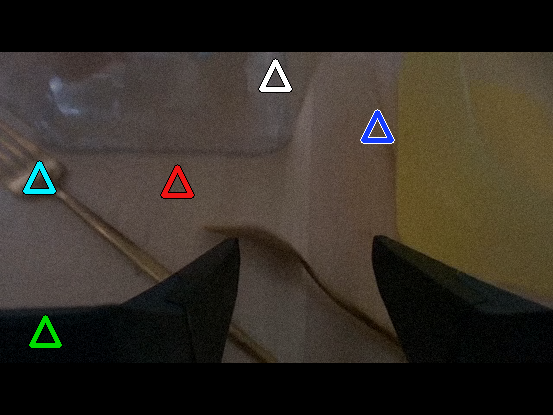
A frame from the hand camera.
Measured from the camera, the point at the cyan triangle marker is 14cm away.
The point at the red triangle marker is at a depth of 14cm.
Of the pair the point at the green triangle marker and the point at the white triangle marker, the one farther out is the point at the white triangle marker.
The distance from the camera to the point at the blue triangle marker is 18cm.
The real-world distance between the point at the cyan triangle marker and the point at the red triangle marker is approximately 7cm.
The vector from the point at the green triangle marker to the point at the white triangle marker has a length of 20cm.
